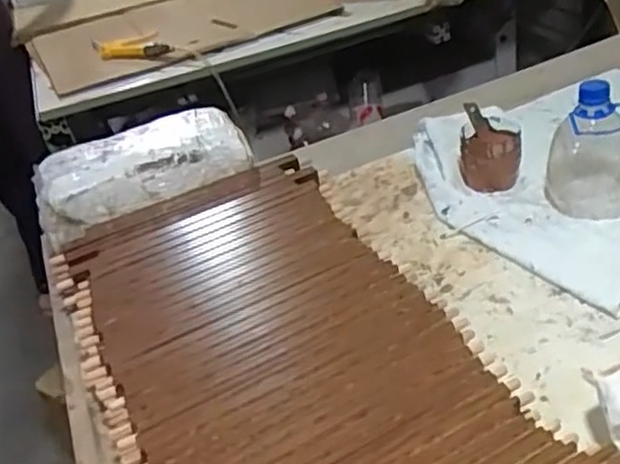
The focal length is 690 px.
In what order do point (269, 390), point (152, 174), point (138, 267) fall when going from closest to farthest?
point (269, 390) → point (138, 267) → point (152, 174)

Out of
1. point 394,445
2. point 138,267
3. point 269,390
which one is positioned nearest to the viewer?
point 394,445

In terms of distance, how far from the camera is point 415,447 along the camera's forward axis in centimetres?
47.2

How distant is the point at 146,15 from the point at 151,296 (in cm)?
150.6

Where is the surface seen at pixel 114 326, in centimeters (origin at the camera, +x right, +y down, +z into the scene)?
(-17.5, 8.5, 63.8)

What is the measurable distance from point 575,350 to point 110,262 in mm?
466

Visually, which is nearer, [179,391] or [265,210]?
[179,391]

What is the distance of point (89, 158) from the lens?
2.759 ft

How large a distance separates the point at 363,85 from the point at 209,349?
1.51 m

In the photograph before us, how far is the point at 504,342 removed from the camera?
0.60 m

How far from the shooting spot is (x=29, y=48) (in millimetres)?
1792

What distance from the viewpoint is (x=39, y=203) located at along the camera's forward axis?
802 millimetres

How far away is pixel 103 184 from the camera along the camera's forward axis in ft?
2.65

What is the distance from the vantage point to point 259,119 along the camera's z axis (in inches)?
78.71

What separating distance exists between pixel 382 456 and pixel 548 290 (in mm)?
269

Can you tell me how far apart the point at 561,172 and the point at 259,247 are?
13.95 inches

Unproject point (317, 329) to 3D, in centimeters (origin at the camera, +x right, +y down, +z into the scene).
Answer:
(0.7, 8.2, 58.6)

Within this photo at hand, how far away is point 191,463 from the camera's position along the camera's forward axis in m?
0.49

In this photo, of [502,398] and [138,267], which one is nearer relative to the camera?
[502,398]

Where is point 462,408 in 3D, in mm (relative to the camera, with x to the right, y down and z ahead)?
(109, 126, 493)

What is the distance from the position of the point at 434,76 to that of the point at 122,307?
1.58 meters

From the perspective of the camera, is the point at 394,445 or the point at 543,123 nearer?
the point at 394,445

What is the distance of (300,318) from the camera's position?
60.4 cm
